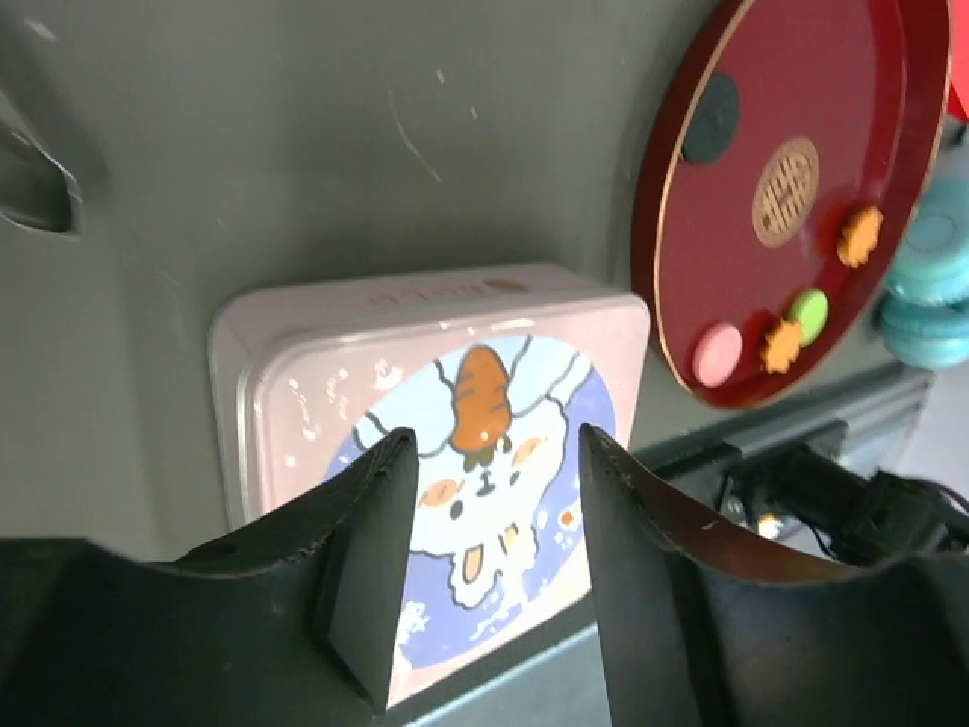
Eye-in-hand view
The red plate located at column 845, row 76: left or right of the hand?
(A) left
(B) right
(B)
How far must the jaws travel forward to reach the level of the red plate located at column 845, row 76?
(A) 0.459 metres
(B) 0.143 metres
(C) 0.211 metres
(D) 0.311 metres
(D)
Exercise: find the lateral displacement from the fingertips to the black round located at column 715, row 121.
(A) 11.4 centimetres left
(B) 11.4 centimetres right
(B)
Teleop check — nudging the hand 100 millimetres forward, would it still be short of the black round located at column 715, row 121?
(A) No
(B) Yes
(B)
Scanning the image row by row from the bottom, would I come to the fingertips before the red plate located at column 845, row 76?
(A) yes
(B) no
(A)
